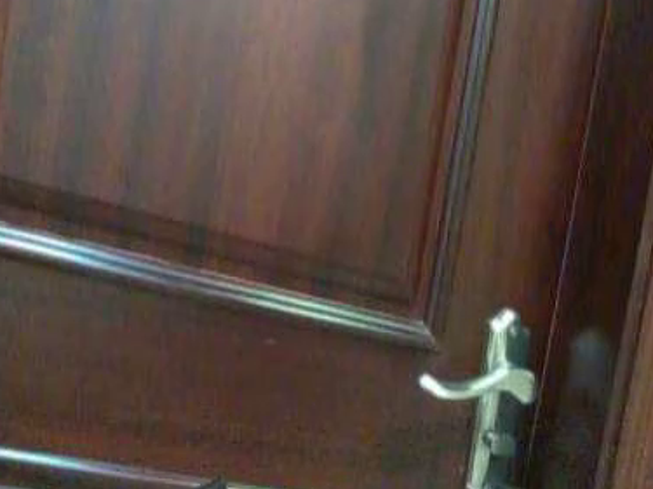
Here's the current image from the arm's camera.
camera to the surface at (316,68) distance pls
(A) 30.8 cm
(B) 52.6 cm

(B)

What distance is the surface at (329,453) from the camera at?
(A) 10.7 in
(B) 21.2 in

(B)

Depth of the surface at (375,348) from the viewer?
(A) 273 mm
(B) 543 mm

(B)

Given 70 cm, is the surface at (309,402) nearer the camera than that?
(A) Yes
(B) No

(A)

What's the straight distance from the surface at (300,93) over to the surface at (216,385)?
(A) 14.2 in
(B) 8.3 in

(B)

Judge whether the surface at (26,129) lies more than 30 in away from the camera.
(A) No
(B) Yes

(A)

